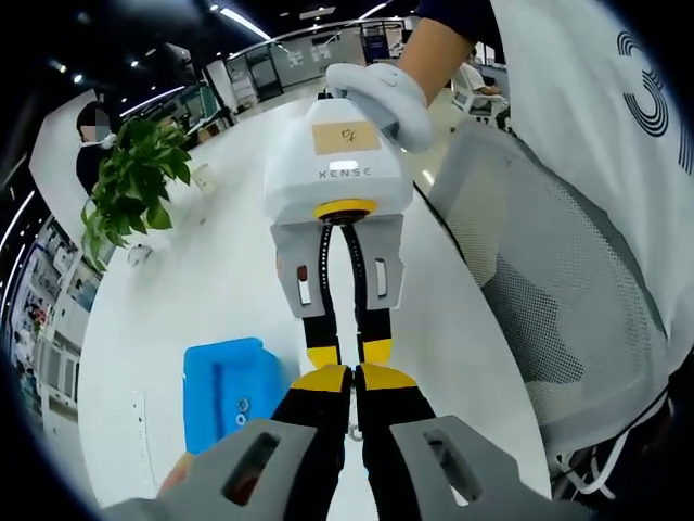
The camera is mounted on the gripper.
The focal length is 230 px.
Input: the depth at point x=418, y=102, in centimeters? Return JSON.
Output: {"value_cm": 8.0}
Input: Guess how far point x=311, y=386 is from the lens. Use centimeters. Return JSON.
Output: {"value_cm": 8.2}
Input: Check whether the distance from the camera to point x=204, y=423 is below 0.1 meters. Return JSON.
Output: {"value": false}
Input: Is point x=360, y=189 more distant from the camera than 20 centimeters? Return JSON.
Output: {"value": false}
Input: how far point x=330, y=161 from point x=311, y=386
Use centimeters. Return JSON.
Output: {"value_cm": 8.8}
